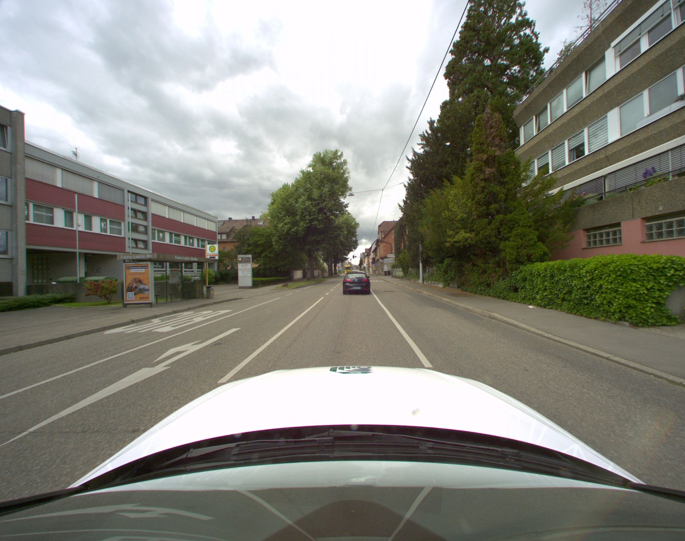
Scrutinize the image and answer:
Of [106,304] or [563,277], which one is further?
[106,304]

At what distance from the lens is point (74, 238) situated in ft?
65.7

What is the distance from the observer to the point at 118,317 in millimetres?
9766

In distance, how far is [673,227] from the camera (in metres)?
7.37

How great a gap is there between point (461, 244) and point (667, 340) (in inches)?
279

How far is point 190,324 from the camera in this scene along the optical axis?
8717 mm

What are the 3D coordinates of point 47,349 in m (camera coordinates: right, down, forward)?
(-7.30, 1.95, 6.24)

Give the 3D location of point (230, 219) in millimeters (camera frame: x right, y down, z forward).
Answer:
(-26535, -11158, 58132)

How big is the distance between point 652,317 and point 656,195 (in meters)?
4.47

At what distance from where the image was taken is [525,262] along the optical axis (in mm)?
9780

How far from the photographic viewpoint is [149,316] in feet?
33.0

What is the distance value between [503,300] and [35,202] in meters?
29.3

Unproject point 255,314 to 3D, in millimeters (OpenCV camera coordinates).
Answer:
(-3598, 1743, 10016)

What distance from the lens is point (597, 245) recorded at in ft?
31.8

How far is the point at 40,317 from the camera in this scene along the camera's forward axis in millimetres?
10244

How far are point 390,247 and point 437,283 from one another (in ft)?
121

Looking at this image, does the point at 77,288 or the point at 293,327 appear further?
the point at 77,288

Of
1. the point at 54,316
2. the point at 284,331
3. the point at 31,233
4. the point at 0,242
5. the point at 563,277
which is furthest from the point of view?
the point at 31,233

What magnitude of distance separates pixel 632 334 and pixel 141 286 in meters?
16.7

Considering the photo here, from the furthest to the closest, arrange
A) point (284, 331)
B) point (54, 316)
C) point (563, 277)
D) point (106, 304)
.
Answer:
point (106, 304), point (54, 316), point (563, 277), point (284, 331)

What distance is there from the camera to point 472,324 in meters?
6.89

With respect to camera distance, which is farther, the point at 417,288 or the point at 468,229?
the point at 417,288

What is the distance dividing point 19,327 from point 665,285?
1765 cm
